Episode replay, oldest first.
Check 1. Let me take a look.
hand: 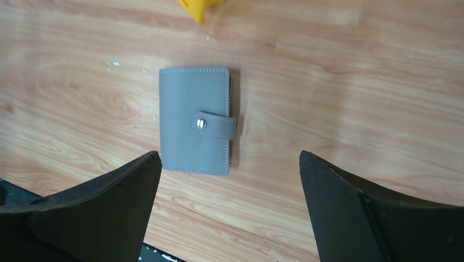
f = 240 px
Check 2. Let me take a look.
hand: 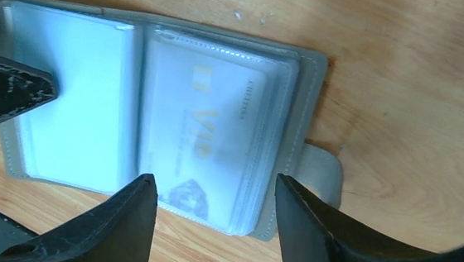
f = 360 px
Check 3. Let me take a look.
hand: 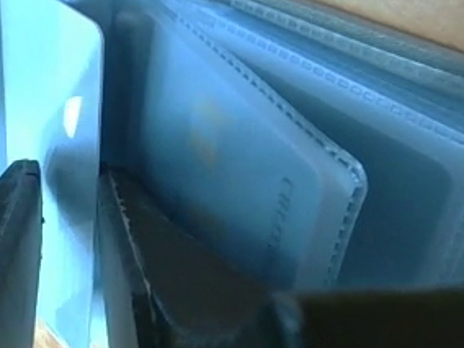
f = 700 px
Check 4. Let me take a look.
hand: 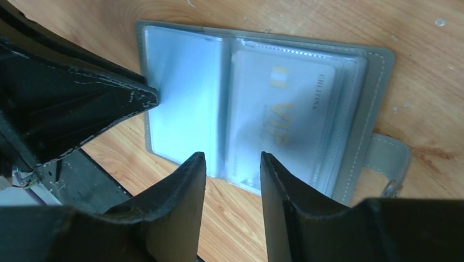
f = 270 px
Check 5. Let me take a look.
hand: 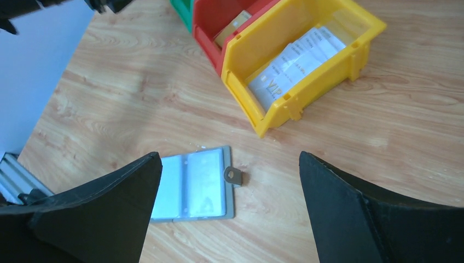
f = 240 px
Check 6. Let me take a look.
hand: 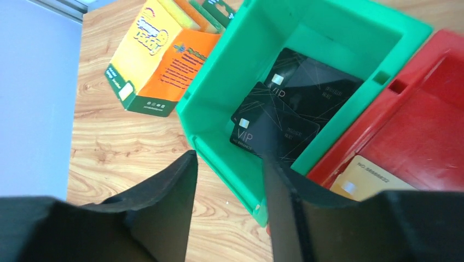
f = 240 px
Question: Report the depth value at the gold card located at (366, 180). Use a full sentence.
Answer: The scene depth at the gold card located at (366, 180) is 19.2 centimetres.

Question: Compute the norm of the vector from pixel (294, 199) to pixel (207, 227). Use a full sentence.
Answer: The direct distance between pixel (294, 199) and pixel (207, 227) works out to 22.7 centimetres.

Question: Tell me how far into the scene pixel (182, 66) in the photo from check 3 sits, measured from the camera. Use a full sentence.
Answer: Pixel (182, 66) in the photo from check 3 has a depth from the camera of 12.4 centimetres.

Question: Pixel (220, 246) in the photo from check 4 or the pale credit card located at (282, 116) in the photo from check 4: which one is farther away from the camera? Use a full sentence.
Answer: Between pixel (220, 246) in the photo from check 4 and the pale credit card located at (282, 116) in the photo from check 4, the one lying at greater depth is pixel (220, 246) in the photo from check 4.

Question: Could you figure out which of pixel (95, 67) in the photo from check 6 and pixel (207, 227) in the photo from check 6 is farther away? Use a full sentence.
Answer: Of pixel (95, 67) in the photo from check 6 and pixel (207, 227) in the photo from check 6, the one with the larger depth is pixel (95, 67) in the photo from check 6.

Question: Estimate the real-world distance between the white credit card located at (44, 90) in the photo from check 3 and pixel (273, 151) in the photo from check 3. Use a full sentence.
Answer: As the crow flies, the white credit card located at (44, 90) in the photo from check 3 to pixel (273, 151) in the photo from check 3 is 5.3 centimetres.

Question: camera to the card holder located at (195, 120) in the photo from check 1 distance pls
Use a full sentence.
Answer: Looking through the camera, the card holder located at (195, 120) in the photo from check 1 is about 22.6 centimetres away.

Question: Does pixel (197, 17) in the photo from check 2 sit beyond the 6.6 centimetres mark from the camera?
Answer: Yep.

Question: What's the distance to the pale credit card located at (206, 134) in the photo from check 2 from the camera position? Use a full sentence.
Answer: The distance from the camera to the pale credit card located at (206, 134) in the photo from check 2 is 16.4 centimetres.

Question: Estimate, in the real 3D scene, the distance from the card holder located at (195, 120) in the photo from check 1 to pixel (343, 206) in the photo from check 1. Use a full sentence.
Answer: The distance of the card holder located at (195, 120) in the photo from check 1 from pixel (343, 206) in the photo from check 1 is about 16.0 centimetres.

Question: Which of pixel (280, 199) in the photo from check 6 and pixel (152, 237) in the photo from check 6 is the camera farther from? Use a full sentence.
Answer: Between pixel (280, 199) in the photo from check 6 and pixel (152, 237) in the photo from check 6, the one lying at greater depth is pixel (280, 199) in the photo from check 6.

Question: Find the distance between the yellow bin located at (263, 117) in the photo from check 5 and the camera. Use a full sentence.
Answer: In camera coordinates, the yellow bin located at (263, 117) in the photo from check 5 has a depth of 30.1 centimetres.

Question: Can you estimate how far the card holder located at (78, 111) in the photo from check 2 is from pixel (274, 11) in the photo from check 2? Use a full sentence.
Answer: The estimated distance from the card holder located at (78, 111) in the photo from check 2 to pixel (274, 11) in the photo from check 2 is 10.3 centimetres.

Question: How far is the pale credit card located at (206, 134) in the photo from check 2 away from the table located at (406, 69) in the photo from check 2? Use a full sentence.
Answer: The distance separating the pale credit card located at (206, 134) in the photo from check 2 and the table located at (406, 69) in the photo from check 2 is roughly 8.6 centimetres.

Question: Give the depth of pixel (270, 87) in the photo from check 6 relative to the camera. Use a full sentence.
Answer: The camera's distance to pixel (270, 87) in the photo from check 6 comes out to 24.4 centimetres.

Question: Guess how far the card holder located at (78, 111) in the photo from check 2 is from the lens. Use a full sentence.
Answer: The photo places the card holder located at (78, 111) in the photo from check 2 at a depth of 17.2 centimetres.

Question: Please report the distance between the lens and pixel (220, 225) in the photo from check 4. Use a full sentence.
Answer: Pixel (220, 225) in the photo from check 4 has a depth from the camera of 22.4 centimetres.

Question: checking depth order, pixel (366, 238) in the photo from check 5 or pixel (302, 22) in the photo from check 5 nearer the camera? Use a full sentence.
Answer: Between pixel (366, 238) in the photo from check 5 and pixel (302, 22) in the photo from check 5, the one closer to the camera is pixel (366, 238) in the photo from check 5.

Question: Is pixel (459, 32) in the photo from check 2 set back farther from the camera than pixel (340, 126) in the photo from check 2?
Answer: Nope.

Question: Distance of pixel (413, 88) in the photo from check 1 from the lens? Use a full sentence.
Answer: The scene depth at pixel (413, 88) in the photo from check 1 is 19.0 centimetres.

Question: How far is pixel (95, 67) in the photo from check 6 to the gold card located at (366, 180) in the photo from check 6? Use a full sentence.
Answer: Between pixel (95, 67) in the photo from check 6 and the gold card located at (366, 180) in the photo from check 6, the distance is 45.9 centimetres.

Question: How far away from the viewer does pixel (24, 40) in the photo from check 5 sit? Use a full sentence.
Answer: The distance between the lens and pixel (24, 40) in the photo from check 5 is 58.9 centimetres.

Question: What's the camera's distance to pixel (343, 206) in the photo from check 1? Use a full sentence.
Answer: Relative to the camera, pixel (343, 206) in the photo from check 1 sits at a depth of 9.1 centimetres.

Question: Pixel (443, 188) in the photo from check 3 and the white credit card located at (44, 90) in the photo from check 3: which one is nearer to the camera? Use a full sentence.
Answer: Between pixel (443, 188) in the photo from check 3 and the white credit card located at (44, 90) in the photo from check 3, the lens is nearest to pixel (443, 188) in the photo from check 3.

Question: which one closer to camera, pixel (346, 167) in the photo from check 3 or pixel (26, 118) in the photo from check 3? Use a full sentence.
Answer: Looking at pixel (346, 167) in the photo from check 3 and pixel (26, 118) in the photo from check 3, the camera sits closer to pixel (346, 167) in the photo from check 3.

